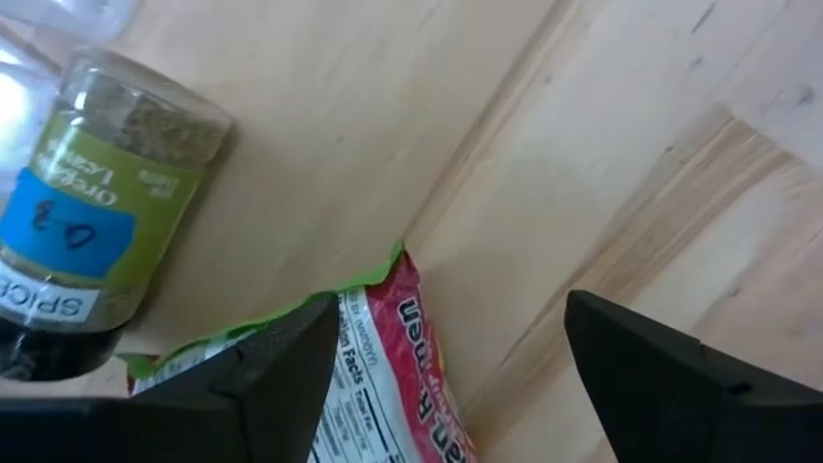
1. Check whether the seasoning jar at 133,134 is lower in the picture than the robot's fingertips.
no
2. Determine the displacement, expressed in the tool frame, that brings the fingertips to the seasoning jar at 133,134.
left by 9.2 centimetres / up by 4.2 centimetres / forward by 2.6 centimetres
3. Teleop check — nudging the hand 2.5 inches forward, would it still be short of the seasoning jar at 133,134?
no
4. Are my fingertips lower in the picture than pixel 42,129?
yes
